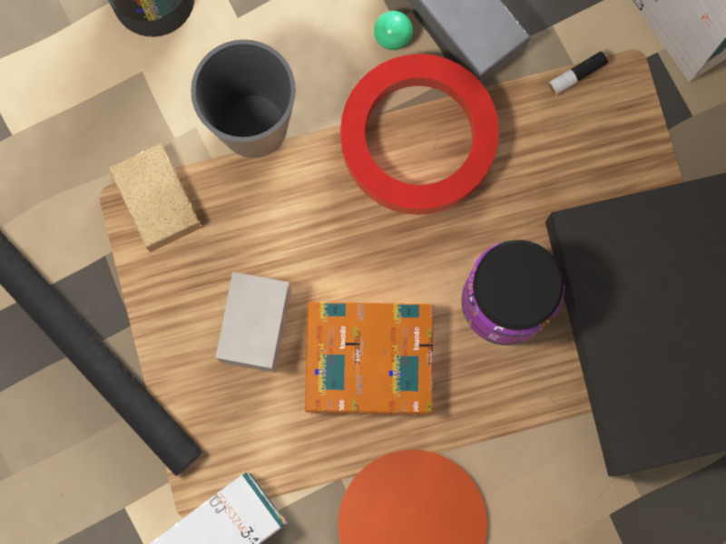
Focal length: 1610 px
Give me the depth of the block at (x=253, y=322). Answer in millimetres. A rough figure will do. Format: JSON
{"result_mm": 1074}
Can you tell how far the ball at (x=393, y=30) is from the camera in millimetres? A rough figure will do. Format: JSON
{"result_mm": 1120}
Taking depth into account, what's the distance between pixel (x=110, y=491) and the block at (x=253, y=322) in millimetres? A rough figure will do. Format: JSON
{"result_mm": 158}
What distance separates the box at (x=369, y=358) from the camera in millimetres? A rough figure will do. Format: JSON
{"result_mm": 1089}
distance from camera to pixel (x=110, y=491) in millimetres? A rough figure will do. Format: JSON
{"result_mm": 1105}
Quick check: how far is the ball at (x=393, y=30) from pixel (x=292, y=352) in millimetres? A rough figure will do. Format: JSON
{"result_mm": 235}
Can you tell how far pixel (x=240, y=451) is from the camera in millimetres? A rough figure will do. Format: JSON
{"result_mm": 1108}
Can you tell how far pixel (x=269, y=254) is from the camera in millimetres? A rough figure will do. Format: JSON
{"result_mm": 1126}
